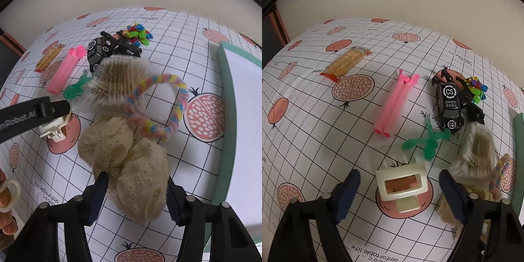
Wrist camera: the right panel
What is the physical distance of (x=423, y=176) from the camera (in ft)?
0.38

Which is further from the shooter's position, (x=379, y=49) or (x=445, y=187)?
(x=379, y=49)

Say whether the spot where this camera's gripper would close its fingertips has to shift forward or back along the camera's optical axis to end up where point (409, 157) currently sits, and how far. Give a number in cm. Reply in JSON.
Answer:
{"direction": "forward", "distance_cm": 2.3}

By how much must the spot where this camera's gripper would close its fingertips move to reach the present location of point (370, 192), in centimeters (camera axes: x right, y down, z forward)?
(-3.3, 3.1, 0.6)

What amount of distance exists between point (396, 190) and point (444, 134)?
9.4cm

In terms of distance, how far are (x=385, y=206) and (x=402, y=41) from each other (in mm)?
333

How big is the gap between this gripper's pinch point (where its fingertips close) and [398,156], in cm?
2.5

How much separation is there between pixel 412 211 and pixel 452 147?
0.327ft

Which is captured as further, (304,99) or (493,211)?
(304,99)

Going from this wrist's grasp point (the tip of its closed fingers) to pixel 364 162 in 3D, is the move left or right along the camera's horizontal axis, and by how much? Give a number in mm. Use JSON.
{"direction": "left", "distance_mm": 41}

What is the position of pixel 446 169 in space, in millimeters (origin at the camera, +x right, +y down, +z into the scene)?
(70, 49, 146)

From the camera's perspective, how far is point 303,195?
0.12 m

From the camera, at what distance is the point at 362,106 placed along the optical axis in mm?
175

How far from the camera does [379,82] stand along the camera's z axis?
19.2 centimetres

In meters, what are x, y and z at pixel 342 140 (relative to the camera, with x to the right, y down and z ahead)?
(-0.068, 0.013, 0.156)

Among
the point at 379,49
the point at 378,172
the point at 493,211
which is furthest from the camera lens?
the point at 379,49

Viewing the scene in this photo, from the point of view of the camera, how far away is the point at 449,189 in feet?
0.26

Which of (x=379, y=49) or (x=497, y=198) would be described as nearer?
(x=497, y=198)

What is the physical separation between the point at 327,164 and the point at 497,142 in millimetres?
275

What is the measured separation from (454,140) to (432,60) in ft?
0.58

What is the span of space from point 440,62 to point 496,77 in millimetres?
183

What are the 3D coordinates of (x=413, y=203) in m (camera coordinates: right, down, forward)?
(0.021, 0.075, 0.111)

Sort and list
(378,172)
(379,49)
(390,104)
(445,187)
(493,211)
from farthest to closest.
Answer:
1. (379,49)
2. (390,104)
3. (378,172)
4. (445,187)
5. (493,211)

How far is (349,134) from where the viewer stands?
0.16 metres

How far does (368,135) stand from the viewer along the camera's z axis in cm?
16.0

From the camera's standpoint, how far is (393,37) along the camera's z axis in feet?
0.84

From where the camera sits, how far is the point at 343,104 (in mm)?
176
